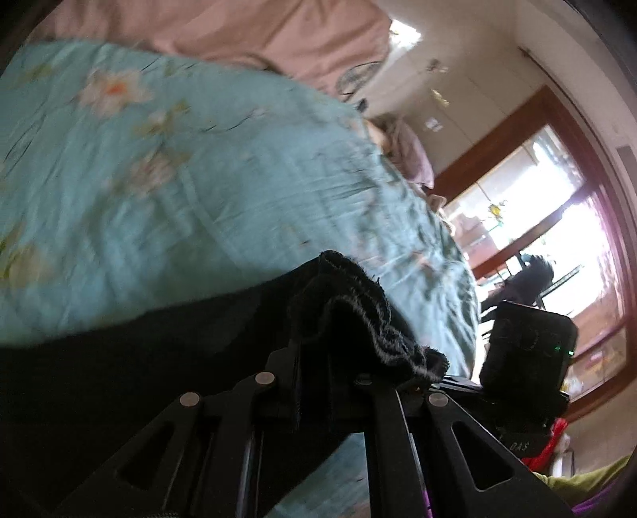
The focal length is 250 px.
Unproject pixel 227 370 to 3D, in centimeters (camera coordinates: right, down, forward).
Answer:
(-5.0, 6.0, 12.9)

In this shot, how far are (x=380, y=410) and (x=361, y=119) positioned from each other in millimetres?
788

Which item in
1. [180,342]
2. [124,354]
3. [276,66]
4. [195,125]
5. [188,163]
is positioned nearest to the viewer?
[124,354]

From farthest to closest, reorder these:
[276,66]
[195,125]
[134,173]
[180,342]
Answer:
[276,66]
[195,125]
[134,173]
[180,342]

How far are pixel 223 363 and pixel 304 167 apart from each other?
26.1 cm

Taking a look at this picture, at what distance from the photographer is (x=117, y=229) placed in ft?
0.448

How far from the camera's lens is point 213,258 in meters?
0.175

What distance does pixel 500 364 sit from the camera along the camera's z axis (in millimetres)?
156

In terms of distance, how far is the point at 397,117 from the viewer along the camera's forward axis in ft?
4.125

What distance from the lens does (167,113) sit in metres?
0.202

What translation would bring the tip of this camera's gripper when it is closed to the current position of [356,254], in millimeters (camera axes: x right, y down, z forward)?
(50, -50, 150)

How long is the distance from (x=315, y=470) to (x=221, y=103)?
41.0 centimetres

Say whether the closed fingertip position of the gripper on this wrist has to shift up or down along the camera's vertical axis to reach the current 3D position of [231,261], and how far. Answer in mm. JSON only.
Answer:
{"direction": "up", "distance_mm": 40}

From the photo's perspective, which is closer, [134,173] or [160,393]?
[160,393]

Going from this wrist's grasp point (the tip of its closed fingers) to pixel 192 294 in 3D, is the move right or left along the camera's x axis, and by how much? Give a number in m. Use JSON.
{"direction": "left", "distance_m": 0.084}

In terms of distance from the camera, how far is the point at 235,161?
232 millimetres

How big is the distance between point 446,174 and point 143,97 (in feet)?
5.980

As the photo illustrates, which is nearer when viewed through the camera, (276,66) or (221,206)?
(221,206)

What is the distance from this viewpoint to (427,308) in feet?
1.039

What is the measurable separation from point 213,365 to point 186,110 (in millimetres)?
277

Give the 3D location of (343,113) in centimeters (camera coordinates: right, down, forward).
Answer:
(8.4, -41.9, 57.3)

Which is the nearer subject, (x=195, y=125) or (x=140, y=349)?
(x=140, y=349)

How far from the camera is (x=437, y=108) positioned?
1272mm

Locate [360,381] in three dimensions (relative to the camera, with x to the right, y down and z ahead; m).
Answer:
(0.016, 0.039, 0.076)

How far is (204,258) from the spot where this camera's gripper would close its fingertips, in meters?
0.100

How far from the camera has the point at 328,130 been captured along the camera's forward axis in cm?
42.9
